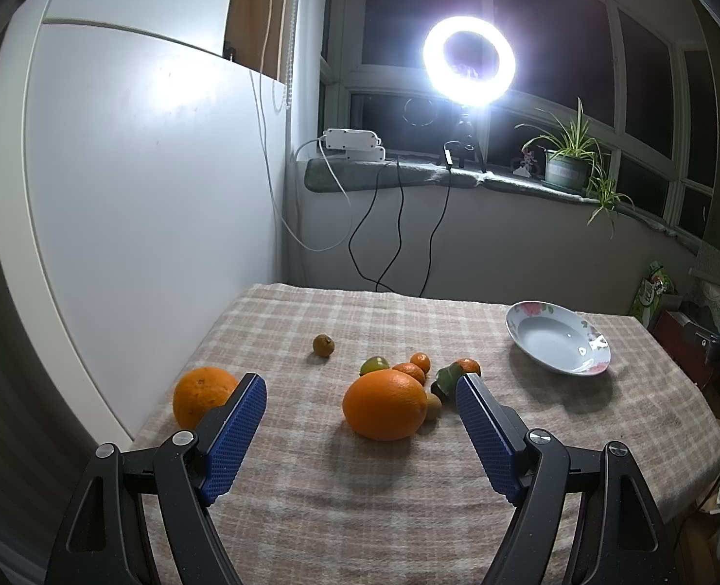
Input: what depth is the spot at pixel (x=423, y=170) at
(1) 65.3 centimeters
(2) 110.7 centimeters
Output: 1
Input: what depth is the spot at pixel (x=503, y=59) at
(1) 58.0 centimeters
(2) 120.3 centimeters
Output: 1
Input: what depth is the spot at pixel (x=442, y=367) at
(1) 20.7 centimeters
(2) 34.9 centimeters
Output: 2
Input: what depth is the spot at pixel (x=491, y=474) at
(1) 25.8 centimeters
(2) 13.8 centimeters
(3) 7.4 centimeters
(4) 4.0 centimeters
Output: 3
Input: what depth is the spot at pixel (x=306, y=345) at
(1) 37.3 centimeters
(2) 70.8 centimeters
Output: 1
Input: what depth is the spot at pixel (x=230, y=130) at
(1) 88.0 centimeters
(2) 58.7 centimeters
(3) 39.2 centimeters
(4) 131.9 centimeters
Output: 3
